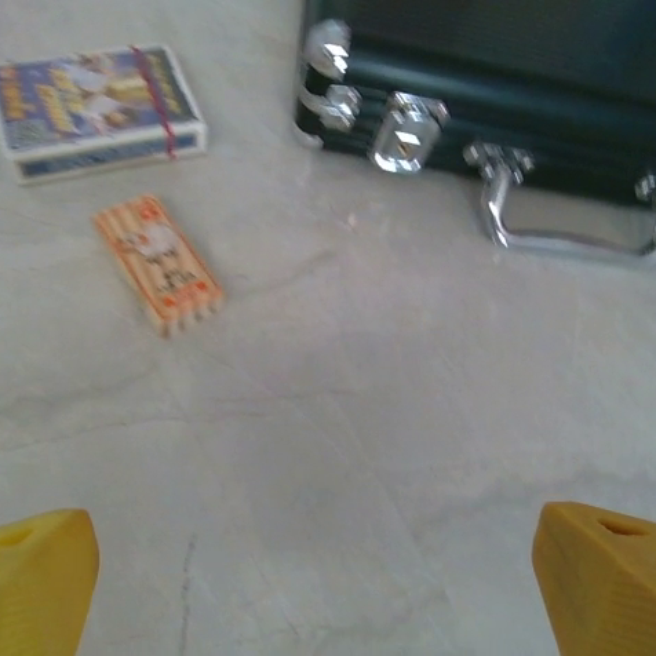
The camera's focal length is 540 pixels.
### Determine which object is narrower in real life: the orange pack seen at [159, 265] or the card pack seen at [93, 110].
orange pack

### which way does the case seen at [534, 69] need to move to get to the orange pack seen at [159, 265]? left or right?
left

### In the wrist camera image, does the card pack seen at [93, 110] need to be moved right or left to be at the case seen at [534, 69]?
right

